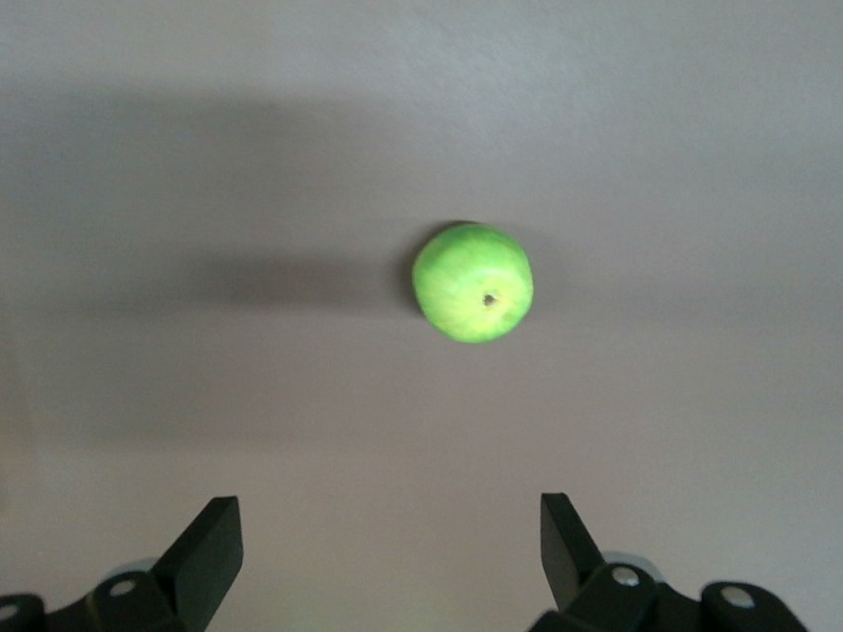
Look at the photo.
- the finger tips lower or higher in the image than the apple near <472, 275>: lower
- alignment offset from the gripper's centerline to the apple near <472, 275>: 4 centimetres right / 7 centimetres up
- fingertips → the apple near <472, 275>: 18 centimetres
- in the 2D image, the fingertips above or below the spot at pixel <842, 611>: above
